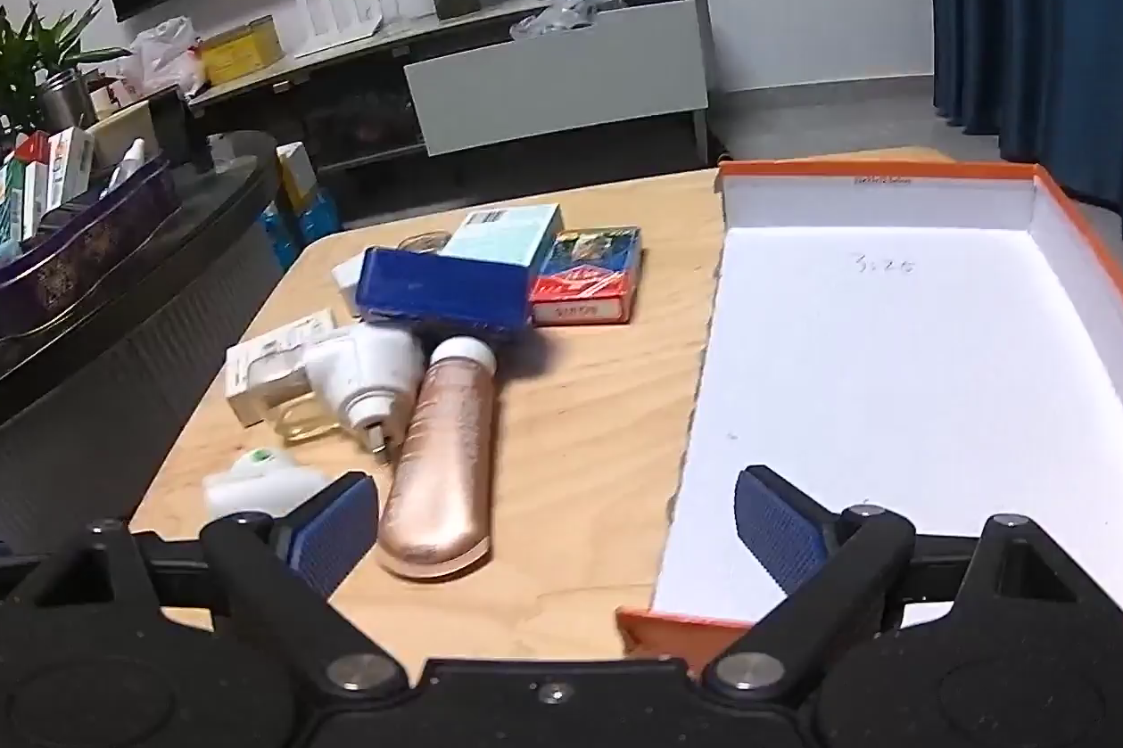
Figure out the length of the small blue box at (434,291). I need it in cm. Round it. Approximately 9cm.
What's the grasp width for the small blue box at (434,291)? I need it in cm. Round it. Approximately 4cm.
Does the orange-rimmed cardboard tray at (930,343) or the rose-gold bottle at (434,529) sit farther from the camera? The orange-rimmed cardboard tray.
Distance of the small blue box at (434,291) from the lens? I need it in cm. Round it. Approximately 33cm.
